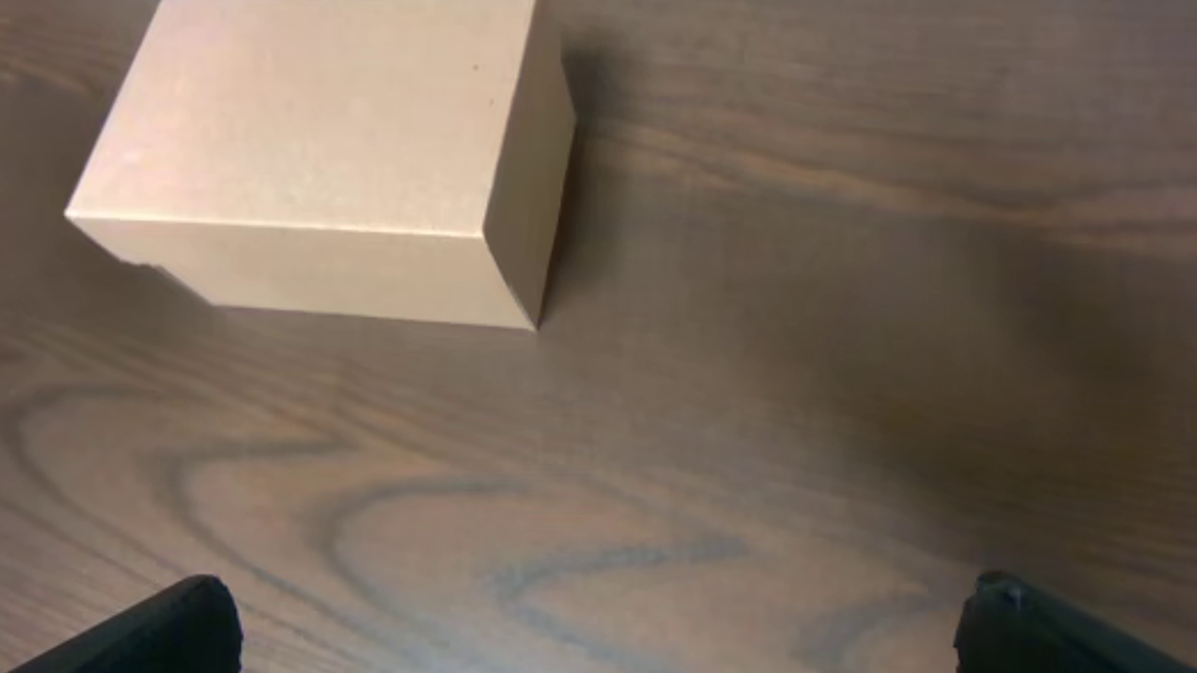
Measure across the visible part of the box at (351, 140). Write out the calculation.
True span ≈ 21.2 cm
Endpoints: (108, 121), (567, 157)
Span in pixels = √((567 − 108)² + (157 − 121)²) = 460 px
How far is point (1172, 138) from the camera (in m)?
0.362
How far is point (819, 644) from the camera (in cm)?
30.9
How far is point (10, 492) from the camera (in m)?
0.397
